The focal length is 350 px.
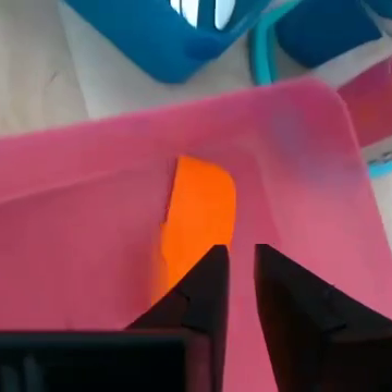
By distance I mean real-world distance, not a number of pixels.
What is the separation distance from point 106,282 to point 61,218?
38 millimetres

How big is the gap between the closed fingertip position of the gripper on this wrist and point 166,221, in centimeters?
7.9

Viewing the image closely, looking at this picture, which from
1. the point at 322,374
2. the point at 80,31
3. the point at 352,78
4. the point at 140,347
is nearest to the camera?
the point at 140,347

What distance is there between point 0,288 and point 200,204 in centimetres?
10.2

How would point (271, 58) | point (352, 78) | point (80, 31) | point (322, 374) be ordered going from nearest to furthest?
point (322, 374), point (352, 78), point (80, 31), point (271, 58)

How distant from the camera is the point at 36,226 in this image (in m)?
0.167

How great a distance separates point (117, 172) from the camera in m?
0.182

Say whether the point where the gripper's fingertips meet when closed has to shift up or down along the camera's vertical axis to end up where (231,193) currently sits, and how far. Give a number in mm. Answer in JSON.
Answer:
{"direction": "up", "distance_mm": 20}

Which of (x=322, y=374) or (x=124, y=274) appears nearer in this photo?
(x=322, y=374)

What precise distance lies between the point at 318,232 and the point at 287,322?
0.376 ft

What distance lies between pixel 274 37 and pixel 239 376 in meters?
0.197

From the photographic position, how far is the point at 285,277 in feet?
0.262

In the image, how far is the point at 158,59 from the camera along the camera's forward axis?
0.175 meters

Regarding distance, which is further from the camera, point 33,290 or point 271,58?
point 271,58

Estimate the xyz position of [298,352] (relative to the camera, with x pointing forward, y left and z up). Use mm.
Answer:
(68, -20, -31)

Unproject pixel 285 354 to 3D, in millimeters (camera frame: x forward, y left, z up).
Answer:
(76, -20, -35)

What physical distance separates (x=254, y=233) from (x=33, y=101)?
134 mm

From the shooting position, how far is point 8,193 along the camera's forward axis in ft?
0.543

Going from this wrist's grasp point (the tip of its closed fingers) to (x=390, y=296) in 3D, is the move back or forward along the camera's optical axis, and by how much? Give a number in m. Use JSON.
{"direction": "forward", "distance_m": 0.038}

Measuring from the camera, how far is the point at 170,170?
0.190 m

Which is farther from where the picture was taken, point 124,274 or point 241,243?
point 241,243

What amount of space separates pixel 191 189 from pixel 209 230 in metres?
0.024

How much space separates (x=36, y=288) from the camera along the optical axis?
0.536 feet

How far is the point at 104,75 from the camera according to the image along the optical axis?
188 millimetres

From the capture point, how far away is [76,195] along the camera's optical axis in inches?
6.87

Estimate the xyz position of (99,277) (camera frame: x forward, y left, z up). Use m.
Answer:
(0.172, 0.047, -0.039)

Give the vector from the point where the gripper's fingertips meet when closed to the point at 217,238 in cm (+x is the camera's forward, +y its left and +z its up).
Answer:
(7.9, 0.2, -0.3)
